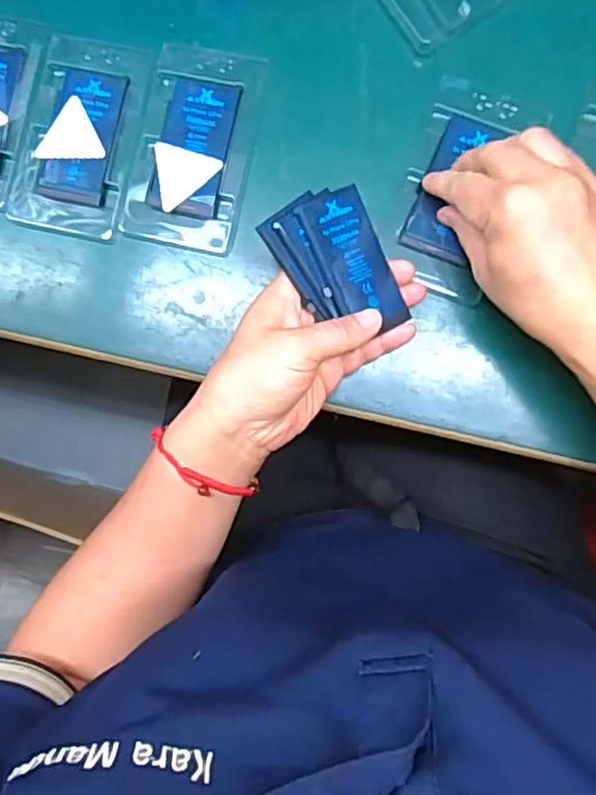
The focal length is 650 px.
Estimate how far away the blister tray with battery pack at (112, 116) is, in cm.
42.4
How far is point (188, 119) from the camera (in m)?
0.413
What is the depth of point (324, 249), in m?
0.366
